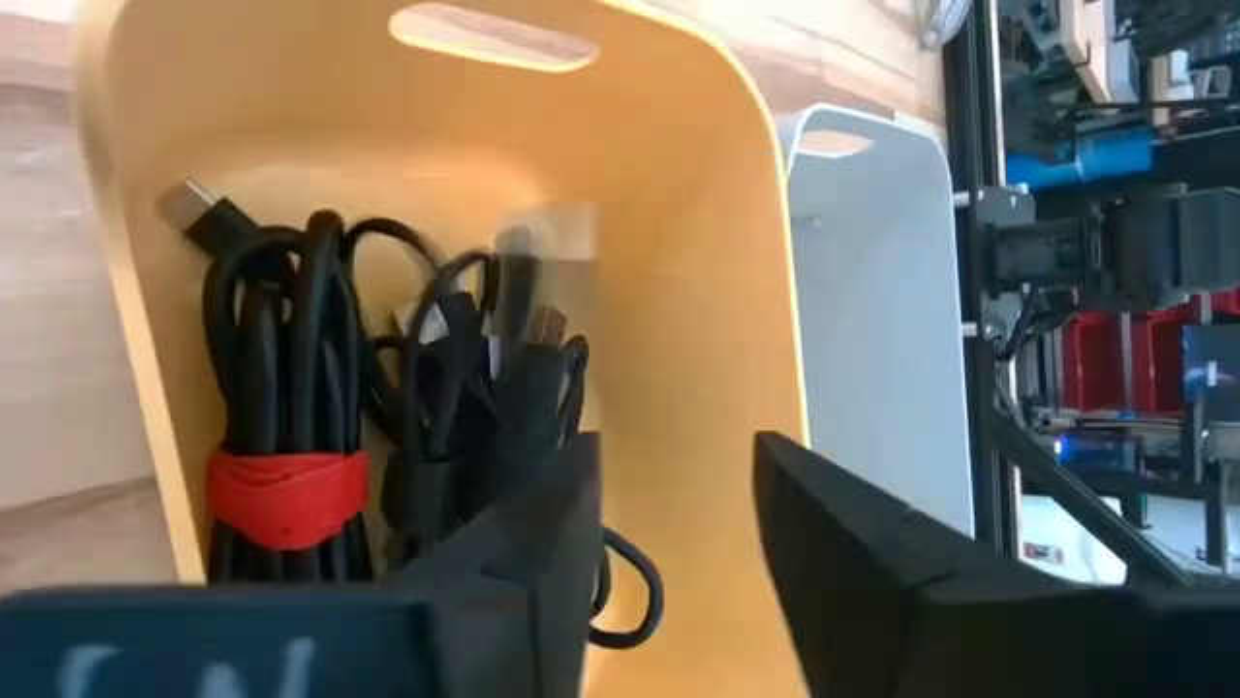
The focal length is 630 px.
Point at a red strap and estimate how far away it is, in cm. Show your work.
Pixel: (285, 497)
Edge pixels: (286, 549), (288, 454)
Apparent size = √((288 − 286)² + (549 − 454)²) = 95 px
Actual size ≈ 1.9 cm
Distance from the camera = focal length × actual size ÷ apparent size = 630 × 1.9 ÷ 95 = 12.6 cm
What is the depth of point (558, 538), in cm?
6.8
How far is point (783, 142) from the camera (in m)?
0.172
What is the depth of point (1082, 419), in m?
3.422
